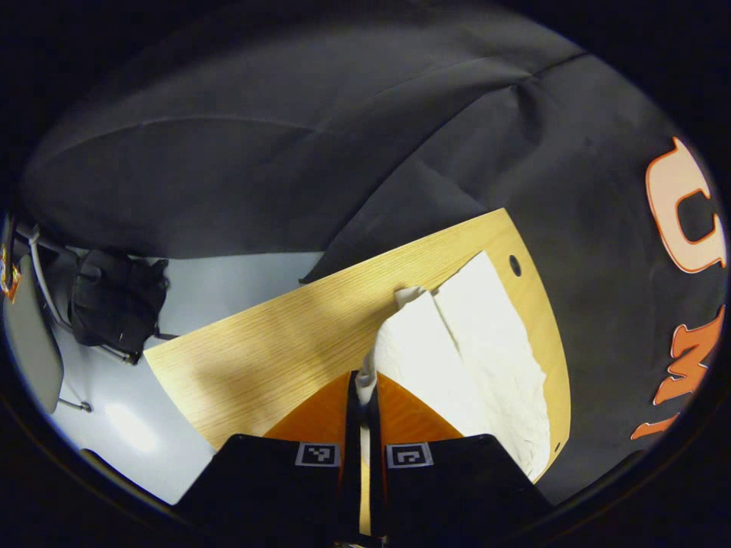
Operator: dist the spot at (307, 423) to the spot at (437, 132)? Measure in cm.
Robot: The distance is about 52 cm.
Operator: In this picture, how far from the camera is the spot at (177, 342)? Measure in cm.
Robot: Roughly 15 cm.
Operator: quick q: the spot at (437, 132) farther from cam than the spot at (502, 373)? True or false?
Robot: True
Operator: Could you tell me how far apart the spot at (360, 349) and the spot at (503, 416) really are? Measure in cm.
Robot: About 30 cm apart.
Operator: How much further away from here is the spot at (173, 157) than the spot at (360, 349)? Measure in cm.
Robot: Looks like 7 cm.
